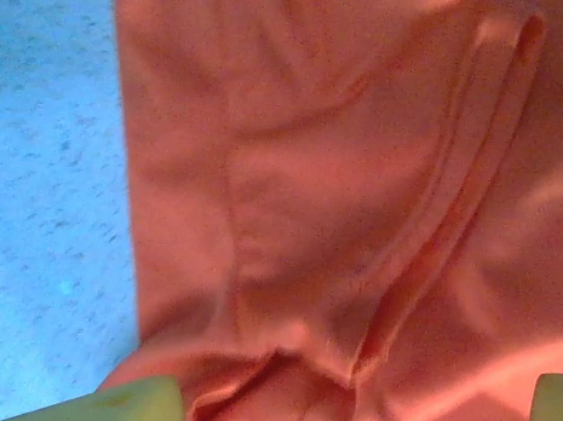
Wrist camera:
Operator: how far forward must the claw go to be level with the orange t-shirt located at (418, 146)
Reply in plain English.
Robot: The along-axis distance from the fingertips to the orange t-shirt works out to 10.0 cm.
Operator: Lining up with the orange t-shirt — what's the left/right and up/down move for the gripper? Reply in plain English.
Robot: Aiming the tool tip at the orange t-shirt without moving forward requires 2.3 cm right and 2.1 cm up.
